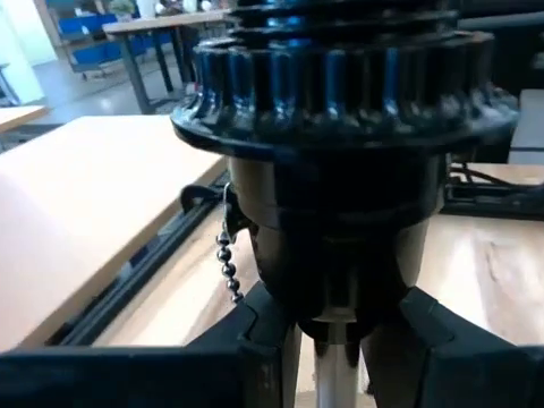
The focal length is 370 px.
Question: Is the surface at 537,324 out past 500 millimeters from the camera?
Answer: No

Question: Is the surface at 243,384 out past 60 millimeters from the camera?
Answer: No

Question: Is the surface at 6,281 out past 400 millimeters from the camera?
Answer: Yes

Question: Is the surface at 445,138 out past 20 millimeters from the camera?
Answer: Yes

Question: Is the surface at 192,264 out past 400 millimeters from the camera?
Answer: Yes

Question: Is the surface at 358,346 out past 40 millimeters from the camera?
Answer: Yes

